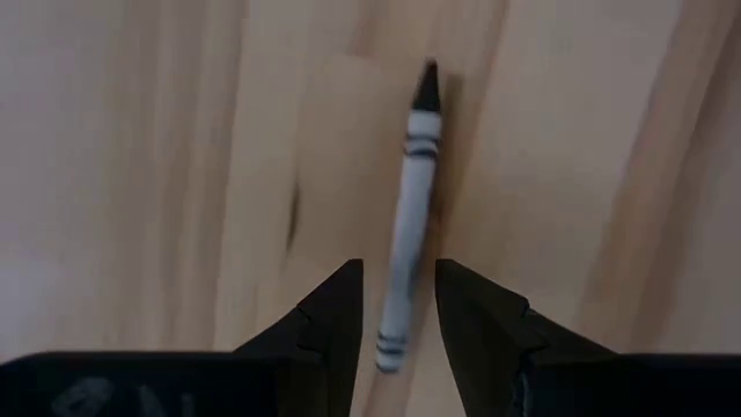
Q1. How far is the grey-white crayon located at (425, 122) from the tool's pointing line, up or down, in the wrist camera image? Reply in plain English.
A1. Nudge it 0.043 metres up.

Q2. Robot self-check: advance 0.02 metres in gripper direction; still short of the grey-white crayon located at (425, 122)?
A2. no

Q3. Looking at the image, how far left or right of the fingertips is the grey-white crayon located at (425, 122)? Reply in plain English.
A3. For the grey-white crayon located at (425, 122): 0.004 metres to the right.

